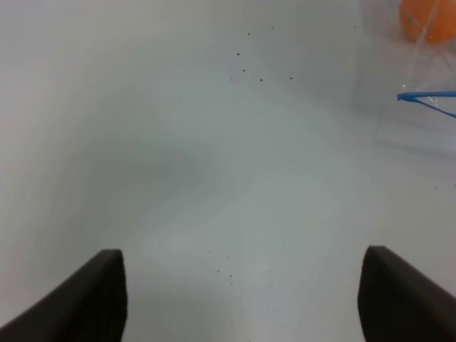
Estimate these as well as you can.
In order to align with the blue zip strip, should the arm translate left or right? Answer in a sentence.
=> To bring the tool in line with the blue zip strip, nudge it right.
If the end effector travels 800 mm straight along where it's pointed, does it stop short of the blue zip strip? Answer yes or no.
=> no
